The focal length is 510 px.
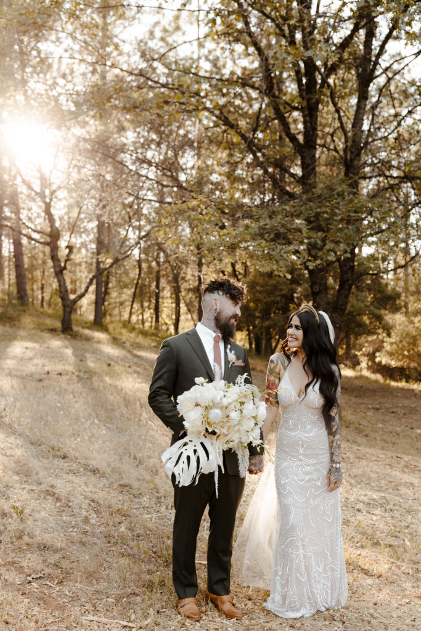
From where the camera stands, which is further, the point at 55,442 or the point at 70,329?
the point at 70,329

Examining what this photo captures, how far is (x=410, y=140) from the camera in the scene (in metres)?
10.8

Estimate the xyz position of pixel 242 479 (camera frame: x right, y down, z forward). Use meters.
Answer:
(0.24, 1.23, 3.79)

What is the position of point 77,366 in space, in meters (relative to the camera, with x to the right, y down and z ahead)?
(-3.19, 1.24, 12.18)

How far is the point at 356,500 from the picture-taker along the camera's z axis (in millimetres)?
6953

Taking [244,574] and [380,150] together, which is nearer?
[244,574]

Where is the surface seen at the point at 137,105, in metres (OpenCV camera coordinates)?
(-1.42, -4.07, 9.81)

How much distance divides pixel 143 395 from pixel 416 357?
15.3m

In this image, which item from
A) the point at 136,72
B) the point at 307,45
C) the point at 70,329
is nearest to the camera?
the point at 307,45

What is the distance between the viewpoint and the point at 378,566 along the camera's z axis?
489 cm

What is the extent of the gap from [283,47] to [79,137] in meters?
5.28

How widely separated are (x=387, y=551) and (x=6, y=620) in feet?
12.4

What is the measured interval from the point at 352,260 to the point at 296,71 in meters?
4.31

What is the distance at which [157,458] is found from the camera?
7168mm

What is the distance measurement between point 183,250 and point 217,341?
676 centimetres

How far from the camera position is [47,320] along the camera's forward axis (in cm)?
2041

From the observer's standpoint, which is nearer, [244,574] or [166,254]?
[244,574]

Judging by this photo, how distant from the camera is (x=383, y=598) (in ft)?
13.8

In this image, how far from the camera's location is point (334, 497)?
4027 millimetres

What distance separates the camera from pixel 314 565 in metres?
3.84

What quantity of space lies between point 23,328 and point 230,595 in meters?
15.7

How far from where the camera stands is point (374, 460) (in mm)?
9055

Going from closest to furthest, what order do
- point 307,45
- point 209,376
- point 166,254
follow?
point 209,376, point 307,45, point 166,254
